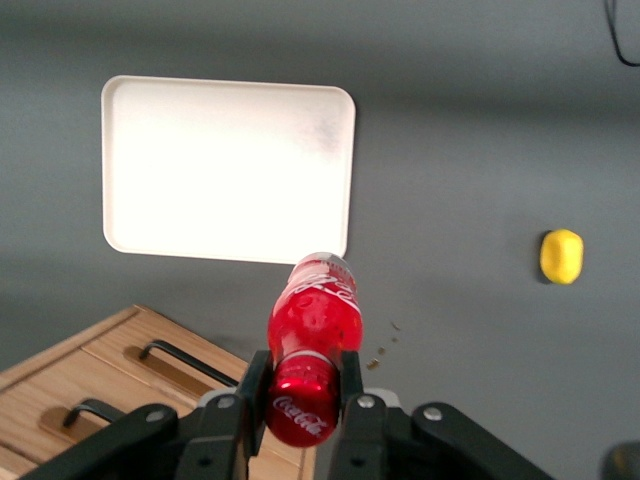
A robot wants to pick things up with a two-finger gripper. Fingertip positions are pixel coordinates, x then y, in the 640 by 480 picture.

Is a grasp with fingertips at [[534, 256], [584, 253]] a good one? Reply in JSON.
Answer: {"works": true}

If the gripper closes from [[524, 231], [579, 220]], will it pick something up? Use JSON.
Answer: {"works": false, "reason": "slips"}

